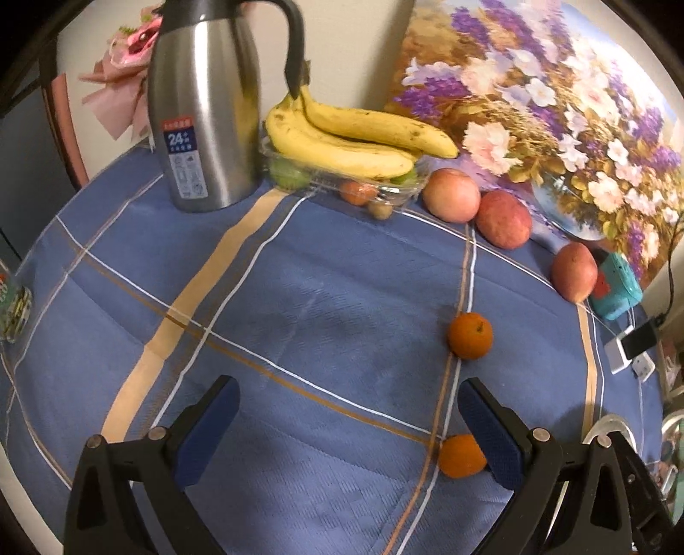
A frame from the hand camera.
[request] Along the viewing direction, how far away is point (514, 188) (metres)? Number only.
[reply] 0.284
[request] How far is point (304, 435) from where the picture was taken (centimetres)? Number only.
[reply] 15.8
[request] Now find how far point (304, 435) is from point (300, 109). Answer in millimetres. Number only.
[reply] 324
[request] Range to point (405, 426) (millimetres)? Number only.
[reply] 171
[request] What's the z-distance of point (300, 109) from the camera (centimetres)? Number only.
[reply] 24.1
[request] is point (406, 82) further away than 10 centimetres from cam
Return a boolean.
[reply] True
